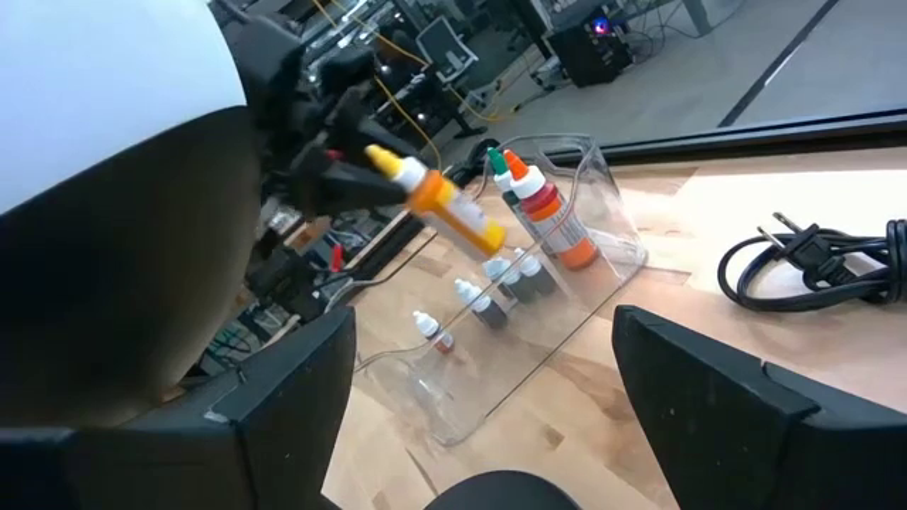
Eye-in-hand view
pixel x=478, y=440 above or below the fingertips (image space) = below
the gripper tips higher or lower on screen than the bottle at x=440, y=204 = lower
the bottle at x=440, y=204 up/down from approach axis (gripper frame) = down: 2.7 centimeters
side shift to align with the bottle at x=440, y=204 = left: 2.0 centimeters
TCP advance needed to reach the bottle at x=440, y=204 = 22.0 centimeters
